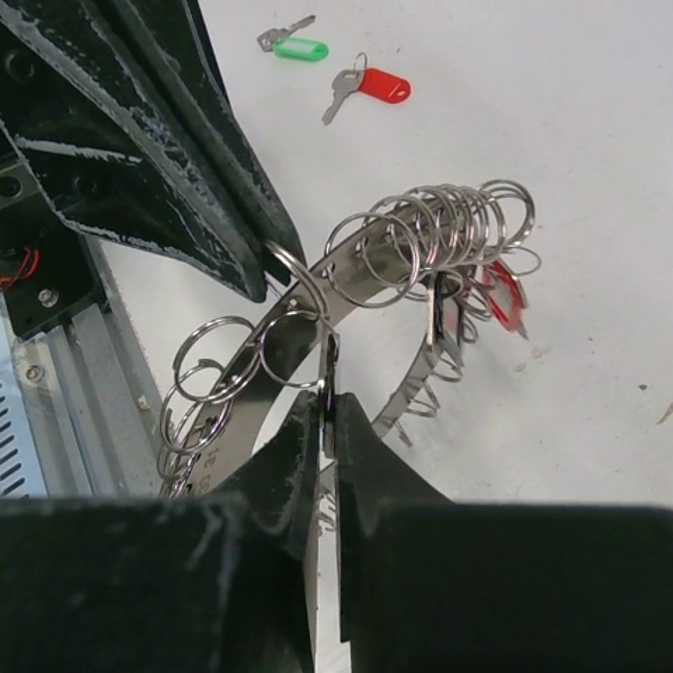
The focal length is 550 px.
Q: What forward advance puts the fingertips level with the red key near column 380, row 84?
(A) 156 millimetres
(B) 323 millimetres
A: (B) 323 millimetres
Q: gripper axis vs the red key near column 380, row 84: inside 50 millimetres?
(A) No
(B) Yes
A: (A) No
